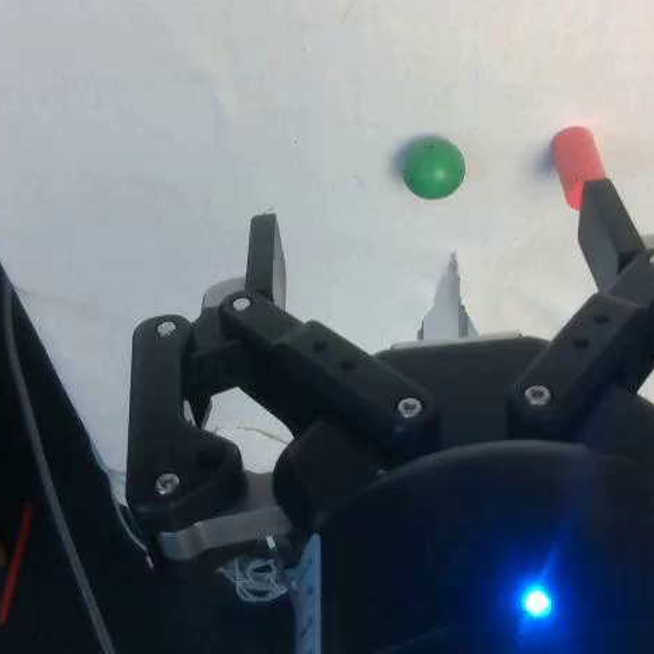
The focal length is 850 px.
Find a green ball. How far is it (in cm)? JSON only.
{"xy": [433, 162], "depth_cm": 58.8}
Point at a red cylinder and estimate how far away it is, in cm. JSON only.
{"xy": [578, 162], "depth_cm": 58.2}
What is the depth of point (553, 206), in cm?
65.8
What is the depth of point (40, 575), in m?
1.26
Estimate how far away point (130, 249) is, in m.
0.70
